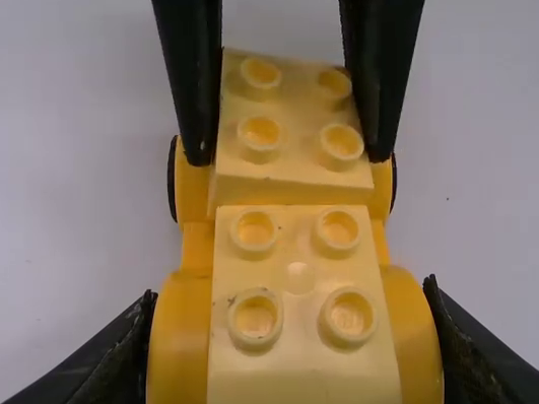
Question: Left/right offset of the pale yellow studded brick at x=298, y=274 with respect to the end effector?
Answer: 0.4 cm to the right

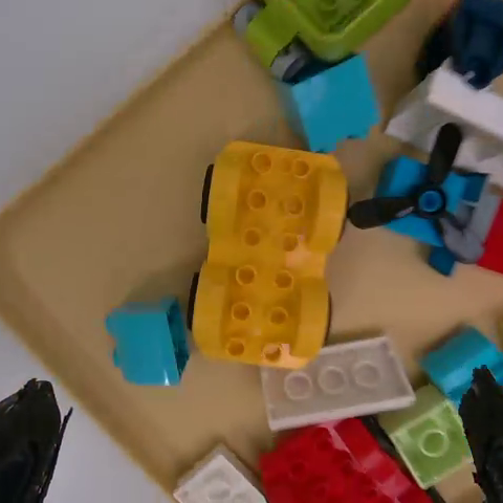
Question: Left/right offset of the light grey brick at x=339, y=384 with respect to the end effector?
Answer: 4.0 cm to the right

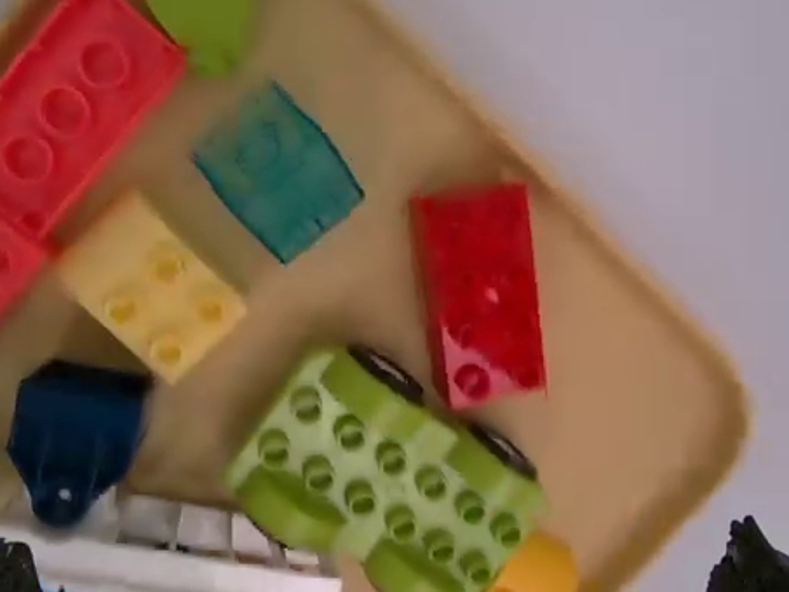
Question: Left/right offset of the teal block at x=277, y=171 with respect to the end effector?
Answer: 2.5 cm to the left

